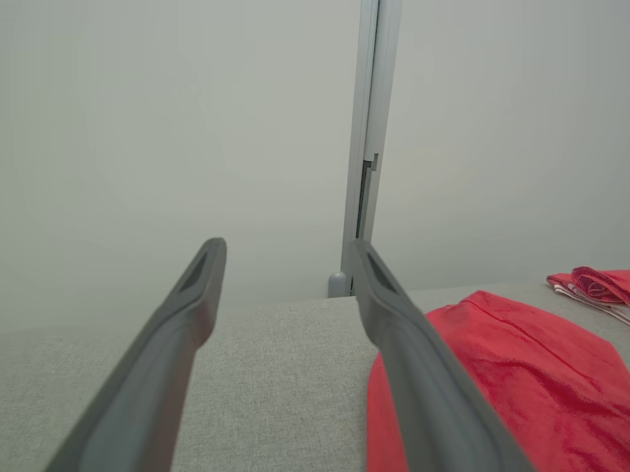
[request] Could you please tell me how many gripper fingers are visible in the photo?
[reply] Two gripper fingers.
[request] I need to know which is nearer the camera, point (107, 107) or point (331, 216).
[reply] point (107, 107)
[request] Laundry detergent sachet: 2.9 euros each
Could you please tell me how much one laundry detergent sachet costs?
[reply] 2.9 euros.
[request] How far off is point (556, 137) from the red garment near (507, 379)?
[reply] 0.704 meters
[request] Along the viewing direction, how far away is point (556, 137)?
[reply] 0.691 meters
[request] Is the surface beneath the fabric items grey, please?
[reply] Yes, it is.
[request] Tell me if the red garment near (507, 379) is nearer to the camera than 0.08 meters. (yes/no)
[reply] no
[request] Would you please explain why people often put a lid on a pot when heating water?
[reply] A lid traps heat and steam, so the water comes to a boil faster and uses less energy.
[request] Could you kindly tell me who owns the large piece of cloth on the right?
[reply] I'm sorry, but the photo doesn't show who owns that cloth.
